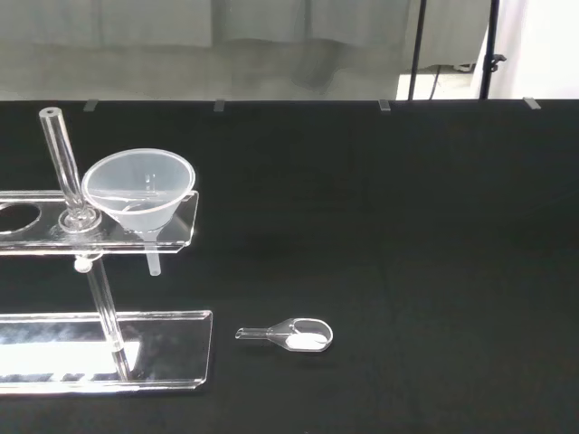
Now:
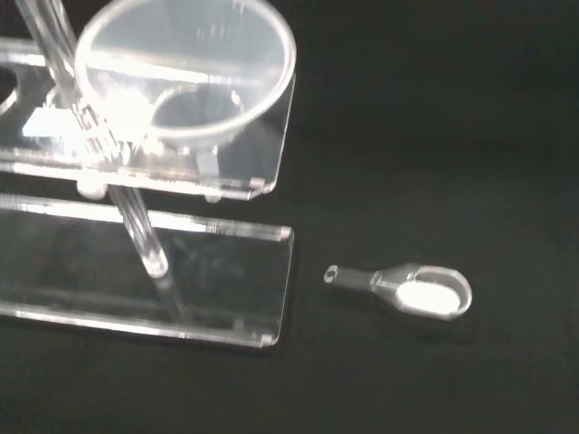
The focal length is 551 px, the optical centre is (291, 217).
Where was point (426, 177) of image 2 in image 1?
[301, 270]
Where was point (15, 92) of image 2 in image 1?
[39, 216]
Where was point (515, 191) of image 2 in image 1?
[360, 272]
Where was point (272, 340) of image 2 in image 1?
[201, 381]
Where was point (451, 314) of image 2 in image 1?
[322, 348]
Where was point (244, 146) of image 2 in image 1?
[171, 227]
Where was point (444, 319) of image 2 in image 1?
[318, 351]
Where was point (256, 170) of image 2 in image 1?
[178, 237]
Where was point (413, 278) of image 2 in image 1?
[293, 326]
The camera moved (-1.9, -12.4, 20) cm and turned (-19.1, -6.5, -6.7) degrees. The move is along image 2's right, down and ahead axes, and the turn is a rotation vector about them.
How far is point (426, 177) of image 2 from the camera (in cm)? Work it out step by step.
Same point in image 1: (301, 270)
Lens distortion: small
With the camera's turn undone = (301, 270) rotated by (19.1, 6.5, 6.7) degrees = (370, 88)
Disparity in y = 88 − 177 = -89 px
Pixels from centre = 88 − 217 = -129 px
Depth = (focal length × move down − pixels from centre × move ahead) ÷ disparity = (551 × (-12.4) − (-129) × 20) ÷ (-89) = (-6832.4 − (-2580)) ÷ (-89) = -4252.4 ÷ (-89) = 47.8 cm
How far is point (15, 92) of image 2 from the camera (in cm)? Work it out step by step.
Same point in image 1: (39, 216)
Lens distortion: small
With the camera's turn undone = (39, 216) rotated by (19.1, 6.5, 6.7) degrees = (110, 2)
Disparity in x = 110 − 15 = 95 px
Pixels from centre = 110 − 291 = -181 px
Depth = (focal length × move right − pixels from centre × move ahead) ÷ disparity = (551 × (-1.9) − (-181) × 20) ÷ 95 = (-1046.9 − (-3620)) ÷ 95 = 2573.1 ÷ 95 = 27.1 cm
